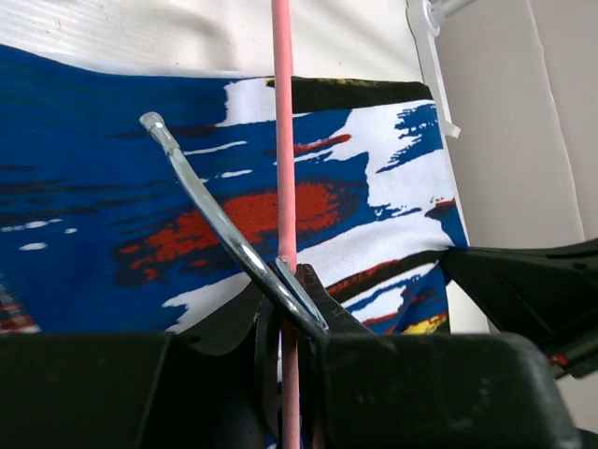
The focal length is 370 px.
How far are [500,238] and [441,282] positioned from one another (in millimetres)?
414

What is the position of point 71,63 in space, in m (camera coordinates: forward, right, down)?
(0.157, -0.100, -0.072)

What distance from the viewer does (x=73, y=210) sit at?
0.475 feet

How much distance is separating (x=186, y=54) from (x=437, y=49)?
54.7cm

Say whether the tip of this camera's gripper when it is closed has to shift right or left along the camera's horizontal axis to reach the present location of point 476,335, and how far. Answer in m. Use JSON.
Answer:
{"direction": "right", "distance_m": 0.022}

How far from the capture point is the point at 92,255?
5.75 inches

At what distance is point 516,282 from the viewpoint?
9.17 inches

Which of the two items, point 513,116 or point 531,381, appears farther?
point 513,116

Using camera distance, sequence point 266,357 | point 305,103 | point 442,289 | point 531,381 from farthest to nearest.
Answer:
point 442,289 > point 305,103 > point 266,357 > point 531,381

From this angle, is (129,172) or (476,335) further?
(129,172)

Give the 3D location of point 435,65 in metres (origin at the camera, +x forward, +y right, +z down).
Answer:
(0.533, 0.197, -0.240)

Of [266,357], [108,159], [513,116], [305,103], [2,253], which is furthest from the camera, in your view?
[513,116]

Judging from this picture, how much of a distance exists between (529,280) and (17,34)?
291 millimetres

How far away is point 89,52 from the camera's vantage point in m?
0.164

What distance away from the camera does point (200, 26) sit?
220 mm

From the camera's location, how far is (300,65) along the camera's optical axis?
29.5 cm

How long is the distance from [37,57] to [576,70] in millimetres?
634

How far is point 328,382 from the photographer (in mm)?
31

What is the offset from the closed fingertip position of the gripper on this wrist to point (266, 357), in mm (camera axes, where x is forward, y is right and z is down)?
(-65, -2, 13)

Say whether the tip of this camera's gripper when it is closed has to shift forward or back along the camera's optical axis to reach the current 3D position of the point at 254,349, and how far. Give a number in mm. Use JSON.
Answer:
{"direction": "back", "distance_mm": 81}

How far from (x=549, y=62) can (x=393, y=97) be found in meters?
0.468

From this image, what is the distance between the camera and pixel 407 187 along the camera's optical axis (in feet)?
0.735

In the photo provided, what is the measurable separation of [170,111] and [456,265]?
0.202 meters

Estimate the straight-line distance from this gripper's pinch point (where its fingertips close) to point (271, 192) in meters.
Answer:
0.052

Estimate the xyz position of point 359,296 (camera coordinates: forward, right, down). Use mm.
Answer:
(188, 30, 35)

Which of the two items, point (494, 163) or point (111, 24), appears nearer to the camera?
point (111, 24)

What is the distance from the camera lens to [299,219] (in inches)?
7.30
